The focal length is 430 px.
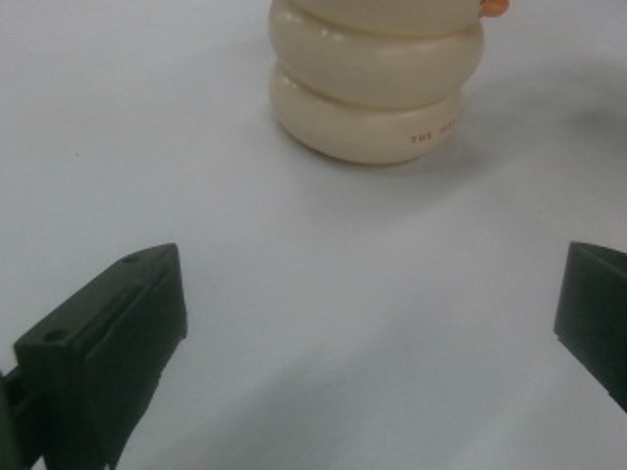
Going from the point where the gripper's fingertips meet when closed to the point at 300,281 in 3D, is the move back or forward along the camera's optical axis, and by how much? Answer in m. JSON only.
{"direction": "forward", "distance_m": 0.053}

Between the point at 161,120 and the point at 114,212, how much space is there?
0.069 metres

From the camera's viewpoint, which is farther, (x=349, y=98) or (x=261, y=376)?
(x=349, y=98)

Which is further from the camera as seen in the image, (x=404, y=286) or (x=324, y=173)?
(x=324, y=173)

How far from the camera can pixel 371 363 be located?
0.475 feet

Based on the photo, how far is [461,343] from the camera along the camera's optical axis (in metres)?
0.152

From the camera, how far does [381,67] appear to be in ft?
0.562

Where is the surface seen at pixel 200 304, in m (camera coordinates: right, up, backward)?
(-0.041, -0.025, -0.156)

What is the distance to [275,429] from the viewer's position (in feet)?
0.422

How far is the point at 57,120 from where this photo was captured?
0.221 m

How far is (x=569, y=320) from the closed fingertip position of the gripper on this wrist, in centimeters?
4.9

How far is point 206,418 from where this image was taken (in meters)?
0.130

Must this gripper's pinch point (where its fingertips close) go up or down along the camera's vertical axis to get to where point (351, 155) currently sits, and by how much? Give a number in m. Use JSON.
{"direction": "up", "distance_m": 0.046}

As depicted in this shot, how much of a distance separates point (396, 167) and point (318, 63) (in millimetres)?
67

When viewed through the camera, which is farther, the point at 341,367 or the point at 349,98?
the point at 349,98

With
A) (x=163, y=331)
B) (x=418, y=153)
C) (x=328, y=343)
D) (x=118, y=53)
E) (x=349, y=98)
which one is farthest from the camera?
(x=118, y=53)

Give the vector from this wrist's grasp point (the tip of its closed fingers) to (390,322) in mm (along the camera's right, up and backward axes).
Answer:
(15, -25, -43)

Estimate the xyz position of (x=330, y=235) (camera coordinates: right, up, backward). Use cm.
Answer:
(0.7, 0.0, -18.2)

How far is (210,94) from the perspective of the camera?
24.8 cm

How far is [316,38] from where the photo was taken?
17.3 centimetres

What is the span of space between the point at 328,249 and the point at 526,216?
0.099m

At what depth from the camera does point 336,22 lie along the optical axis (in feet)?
0.546

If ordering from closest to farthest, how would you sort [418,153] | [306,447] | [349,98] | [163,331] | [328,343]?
[163,331] < [306,447] < [328,343] < [349,98] < [418,153]

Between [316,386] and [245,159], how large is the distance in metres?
0.118

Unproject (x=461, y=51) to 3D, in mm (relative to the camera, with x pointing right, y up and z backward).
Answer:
(63, 78, -177)

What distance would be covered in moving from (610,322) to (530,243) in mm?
118

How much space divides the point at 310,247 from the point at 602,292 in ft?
0.370
